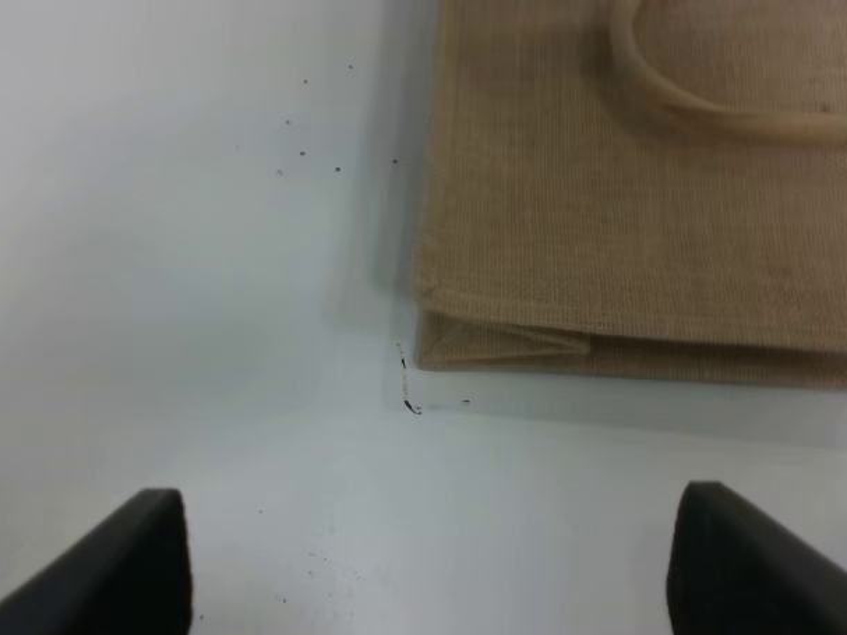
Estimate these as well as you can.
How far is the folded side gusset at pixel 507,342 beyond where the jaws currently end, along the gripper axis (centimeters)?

21.8

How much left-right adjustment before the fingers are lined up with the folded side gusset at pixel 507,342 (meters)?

0.039 to the right

